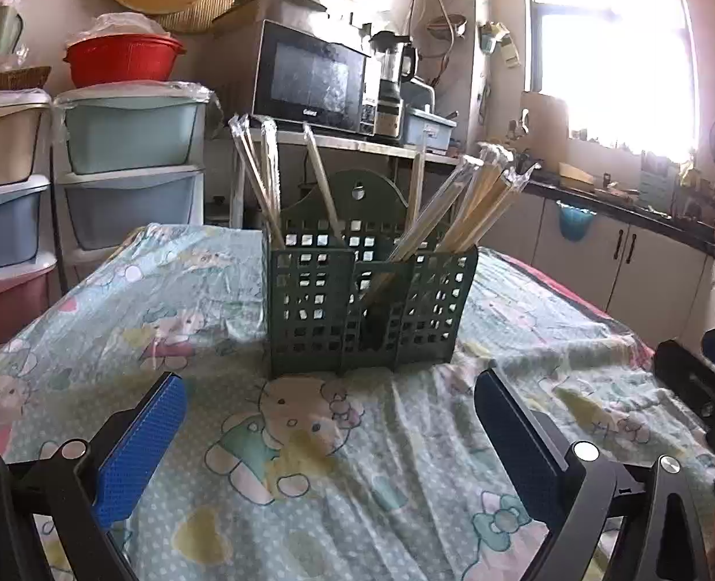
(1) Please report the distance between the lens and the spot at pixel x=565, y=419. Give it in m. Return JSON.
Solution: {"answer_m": 0.254}
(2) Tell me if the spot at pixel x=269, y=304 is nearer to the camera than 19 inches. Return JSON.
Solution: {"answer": true}
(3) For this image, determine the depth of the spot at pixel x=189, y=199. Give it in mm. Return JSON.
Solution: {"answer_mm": 715}
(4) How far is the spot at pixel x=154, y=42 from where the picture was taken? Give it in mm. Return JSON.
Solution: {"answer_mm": 503}
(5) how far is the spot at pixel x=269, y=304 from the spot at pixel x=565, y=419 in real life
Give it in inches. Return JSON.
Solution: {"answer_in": 10.4}
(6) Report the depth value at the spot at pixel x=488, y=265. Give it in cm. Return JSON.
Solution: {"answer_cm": 66.6}
